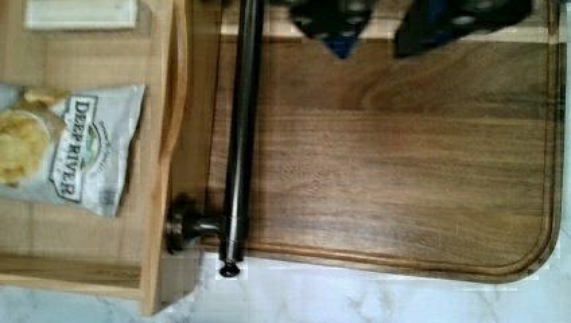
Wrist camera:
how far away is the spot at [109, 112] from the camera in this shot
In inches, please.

~15.6 inches

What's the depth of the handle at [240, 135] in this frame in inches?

~13.5 inches

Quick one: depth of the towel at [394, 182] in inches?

no towel visible

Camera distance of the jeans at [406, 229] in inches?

can't see any jeans

